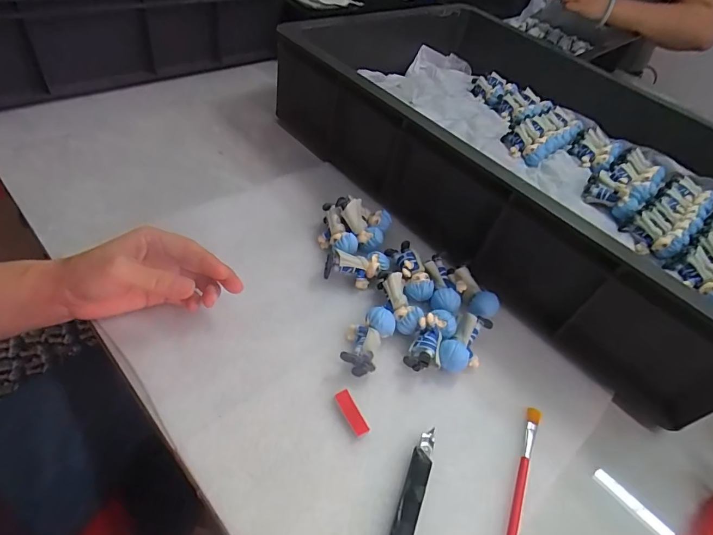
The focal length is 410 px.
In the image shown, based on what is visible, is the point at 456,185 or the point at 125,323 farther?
the point at 456,185

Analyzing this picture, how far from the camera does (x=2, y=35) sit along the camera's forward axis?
0.47 meters

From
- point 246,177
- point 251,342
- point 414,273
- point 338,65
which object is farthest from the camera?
point 246,177

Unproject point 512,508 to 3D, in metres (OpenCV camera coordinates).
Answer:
(0.111, 0.171, 0.292)

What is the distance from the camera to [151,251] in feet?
1.07

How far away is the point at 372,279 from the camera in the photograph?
0.40m

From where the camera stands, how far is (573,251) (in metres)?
0.35

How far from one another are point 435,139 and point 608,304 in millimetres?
207

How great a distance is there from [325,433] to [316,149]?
35.9 cm

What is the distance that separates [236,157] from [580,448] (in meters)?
0.47

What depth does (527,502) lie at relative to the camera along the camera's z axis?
0.30 meters

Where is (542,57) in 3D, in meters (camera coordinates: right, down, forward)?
(0.331, -0.374, 0.731)

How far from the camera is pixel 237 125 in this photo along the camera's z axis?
1.858 feet

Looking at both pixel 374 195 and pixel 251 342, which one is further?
pixel 374 195

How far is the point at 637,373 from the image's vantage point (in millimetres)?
359

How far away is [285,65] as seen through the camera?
1.631 feet

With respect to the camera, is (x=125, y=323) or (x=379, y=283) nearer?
(x=125, y=323)

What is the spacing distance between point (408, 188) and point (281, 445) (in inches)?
11.18

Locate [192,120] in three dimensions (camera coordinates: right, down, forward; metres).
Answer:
(-0.225, -0.202, 0.563)

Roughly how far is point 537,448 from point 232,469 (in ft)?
0.76

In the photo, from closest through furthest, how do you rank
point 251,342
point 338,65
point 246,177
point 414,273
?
1. point 251,342
2. point 414,273
3. point 338,65
4. point 246,177

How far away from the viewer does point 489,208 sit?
1.269 ft
